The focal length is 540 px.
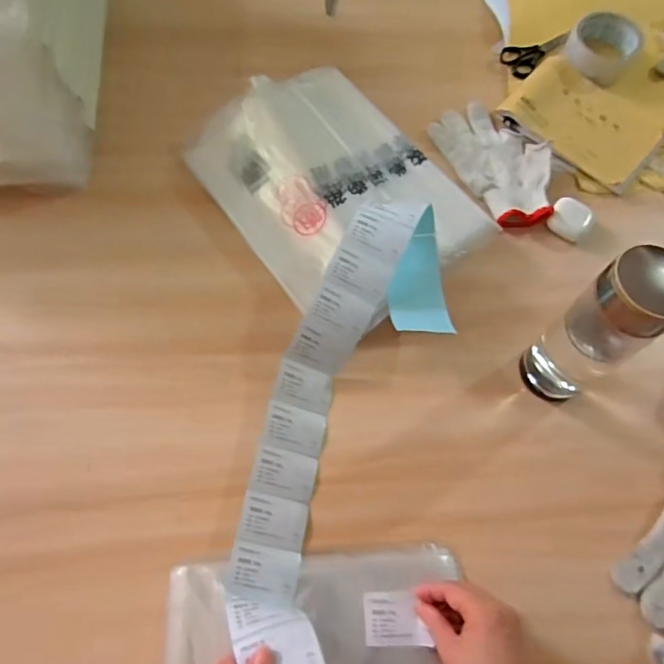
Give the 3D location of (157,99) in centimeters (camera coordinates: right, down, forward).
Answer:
(-21.4, -28.6, 66.5)

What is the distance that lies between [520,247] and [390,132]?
0.20 meters

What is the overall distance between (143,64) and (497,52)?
472mm

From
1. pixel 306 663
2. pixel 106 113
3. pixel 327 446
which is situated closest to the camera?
pixel 306 663

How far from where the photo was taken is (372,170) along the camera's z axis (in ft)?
2.03

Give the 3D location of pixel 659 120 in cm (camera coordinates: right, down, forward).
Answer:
(42.2, -27.3, 69.6)

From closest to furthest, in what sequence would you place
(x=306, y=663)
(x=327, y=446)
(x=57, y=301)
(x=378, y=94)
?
(x=306, y=663)
(x=327, y=446)
(x=57, y=301)
(x=378, y=94)

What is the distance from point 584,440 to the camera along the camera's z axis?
532 mm

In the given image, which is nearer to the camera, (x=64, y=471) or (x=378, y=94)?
(x=64, y=471)

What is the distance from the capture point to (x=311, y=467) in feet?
1.65

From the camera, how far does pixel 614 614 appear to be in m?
0.47

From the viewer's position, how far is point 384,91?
2.356 feet

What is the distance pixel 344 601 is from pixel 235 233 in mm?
399

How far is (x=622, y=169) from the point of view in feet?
2.18

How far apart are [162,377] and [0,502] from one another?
179mm

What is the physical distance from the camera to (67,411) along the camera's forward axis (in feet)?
1.77

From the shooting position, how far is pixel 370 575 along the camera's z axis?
1.568 feet

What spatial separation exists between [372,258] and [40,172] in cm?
38.0

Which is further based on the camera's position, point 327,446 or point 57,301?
point 57,301

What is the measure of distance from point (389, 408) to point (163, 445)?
0.737 feet

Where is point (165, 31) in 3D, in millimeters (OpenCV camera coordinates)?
(-214, -385, 694)

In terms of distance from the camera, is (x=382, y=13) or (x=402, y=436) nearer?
(x=402, y=436)

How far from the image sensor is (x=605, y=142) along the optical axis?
68.5 cm
